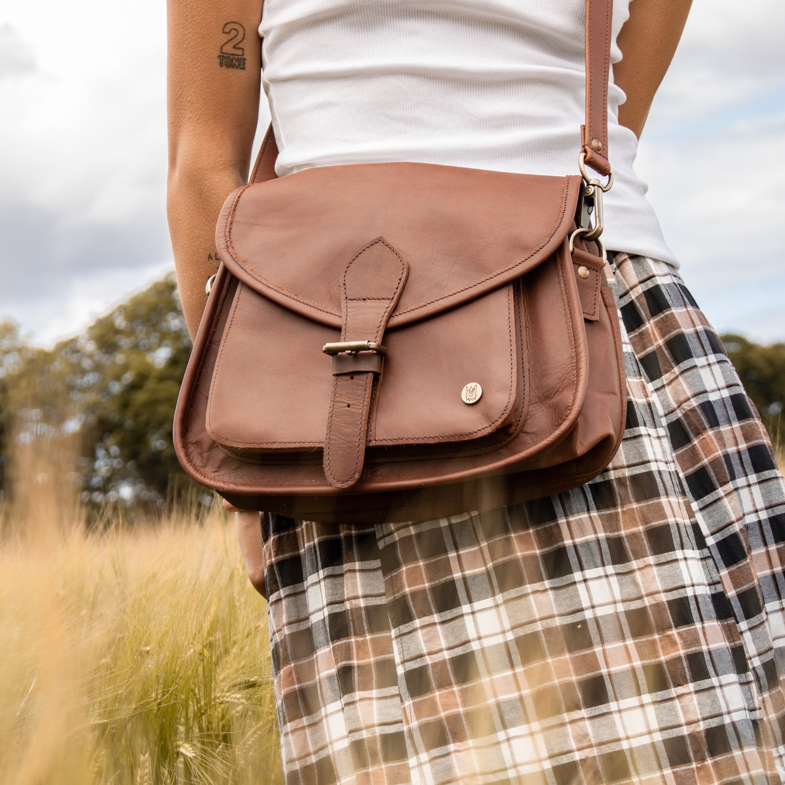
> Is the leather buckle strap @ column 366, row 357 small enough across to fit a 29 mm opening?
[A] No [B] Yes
A
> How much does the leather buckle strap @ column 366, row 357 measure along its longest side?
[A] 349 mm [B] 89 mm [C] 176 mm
C
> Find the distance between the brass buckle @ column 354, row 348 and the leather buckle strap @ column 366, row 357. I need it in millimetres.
11 mm
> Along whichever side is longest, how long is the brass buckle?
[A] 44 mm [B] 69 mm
A
